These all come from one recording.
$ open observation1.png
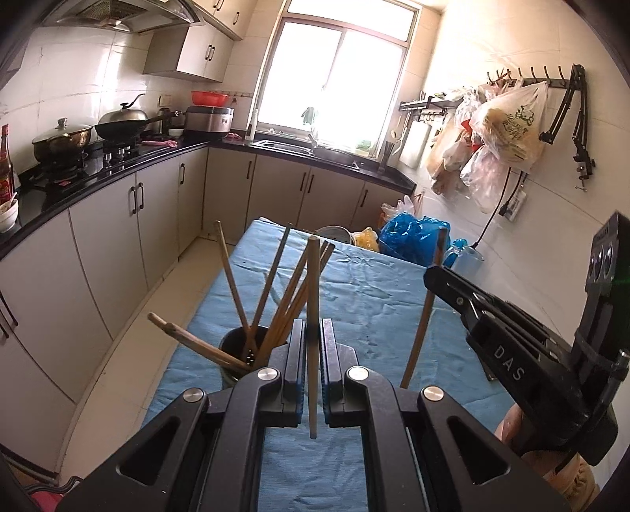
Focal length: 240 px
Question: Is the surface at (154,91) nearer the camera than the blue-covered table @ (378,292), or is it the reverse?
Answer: blue-covered table @ (378,292)

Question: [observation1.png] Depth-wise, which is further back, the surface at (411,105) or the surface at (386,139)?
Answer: surface at (386,139)

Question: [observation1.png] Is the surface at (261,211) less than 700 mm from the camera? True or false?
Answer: False

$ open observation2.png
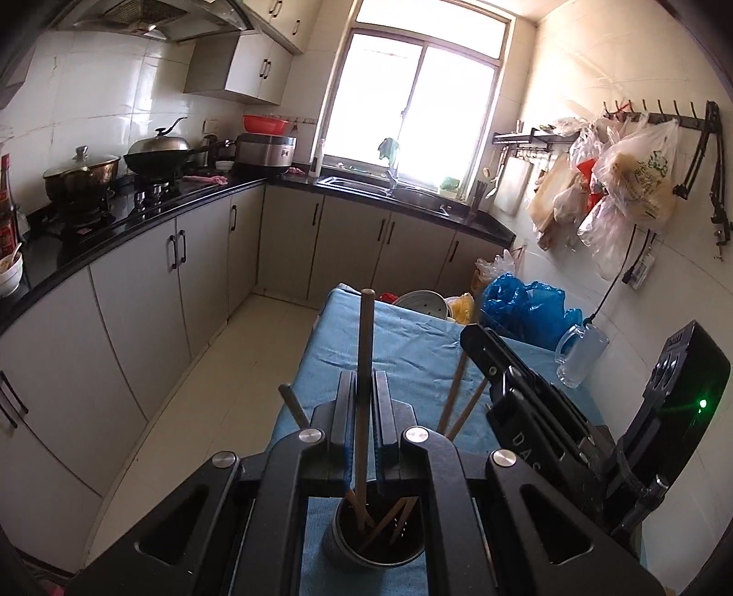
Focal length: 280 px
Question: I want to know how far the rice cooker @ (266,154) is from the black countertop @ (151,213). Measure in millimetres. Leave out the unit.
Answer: 826

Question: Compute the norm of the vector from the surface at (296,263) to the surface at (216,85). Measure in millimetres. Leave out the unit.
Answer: 1163

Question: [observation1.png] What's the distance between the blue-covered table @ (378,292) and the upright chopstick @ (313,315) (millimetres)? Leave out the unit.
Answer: 479

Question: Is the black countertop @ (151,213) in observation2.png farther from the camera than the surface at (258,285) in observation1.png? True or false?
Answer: True

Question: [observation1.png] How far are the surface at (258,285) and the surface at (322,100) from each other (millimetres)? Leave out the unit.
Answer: 1927

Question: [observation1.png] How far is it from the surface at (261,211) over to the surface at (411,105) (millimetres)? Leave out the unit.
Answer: 1368

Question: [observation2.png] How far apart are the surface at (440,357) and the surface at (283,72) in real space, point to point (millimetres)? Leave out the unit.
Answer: 2055

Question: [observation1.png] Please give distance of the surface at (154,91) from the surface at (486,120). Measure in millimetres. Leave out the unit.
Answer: 1952

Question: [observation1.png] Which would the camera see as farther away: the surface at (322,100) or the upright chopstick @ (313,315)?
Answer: surface at (322,100)

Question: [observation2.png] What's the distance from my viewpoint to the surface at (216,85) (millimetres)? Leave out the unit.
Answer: 944

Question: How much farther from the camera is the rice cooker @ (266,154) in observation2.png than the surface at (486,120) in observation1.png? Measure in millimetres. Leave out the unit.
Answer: 768

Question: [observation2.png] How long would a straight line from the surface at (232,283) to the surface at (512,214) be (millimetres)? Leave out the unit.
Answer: 1649

